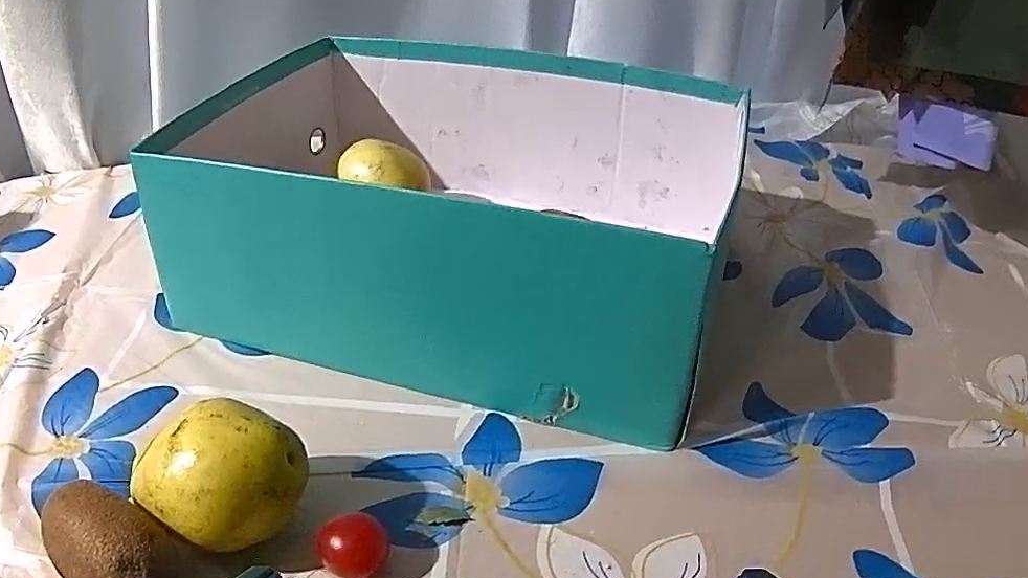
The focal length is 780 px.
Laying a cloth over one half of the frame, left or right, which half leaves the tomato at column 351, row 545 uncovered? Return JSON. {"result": "right"}
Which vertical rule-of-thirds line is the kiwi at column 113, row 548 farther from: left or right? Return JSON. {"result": "right"}
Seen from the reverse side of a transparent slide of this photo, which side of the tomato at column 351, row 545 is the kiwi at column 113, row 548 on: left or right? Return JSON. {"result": "right"}
